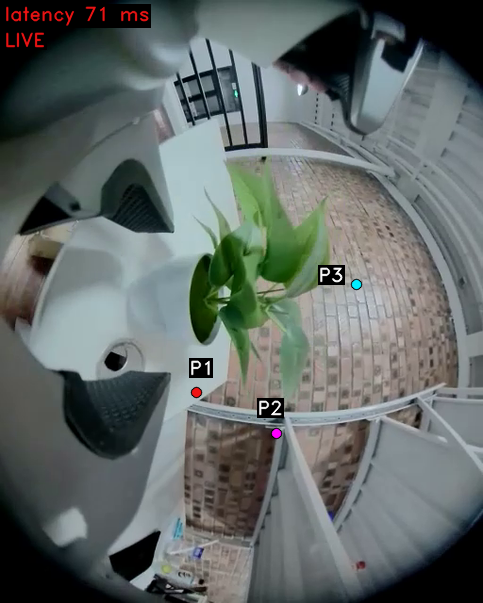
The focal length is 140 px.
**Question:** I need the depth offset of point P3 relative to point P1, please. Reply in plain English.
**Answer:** That's about 327 millimeters.

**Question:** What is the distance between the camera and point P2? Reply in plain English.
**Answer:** Around 409 millimeters.

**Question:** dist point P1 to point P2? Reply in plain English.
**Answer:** ~380 millimeters

